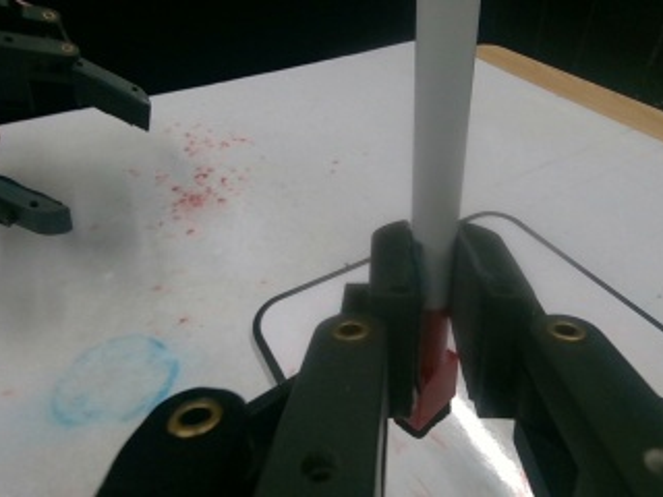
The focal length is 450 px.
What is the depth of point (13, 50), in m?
0.215
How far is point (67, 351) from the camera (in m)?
0.198
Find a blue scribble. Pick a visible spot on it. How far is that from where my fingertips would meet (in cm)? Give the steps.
Where the fingertips would meet: at (430, 282), depth ≈ 11.2 cm
Blue scribble: at (117, 382), depth ≈ 18.7 cm
Ahead = object depth - fingertip depth = 18.7 - 11.2 = 7.5 cm
Right of the fingertips ≈ -12.5 cm
Down from the fingertips ≈ 4.7 cm
Distance = √(ahead² + right² + down²) = √(7.5² + (-12.5)² + 4.7²) = 15.3 cm
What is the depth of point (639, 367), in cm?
18.9
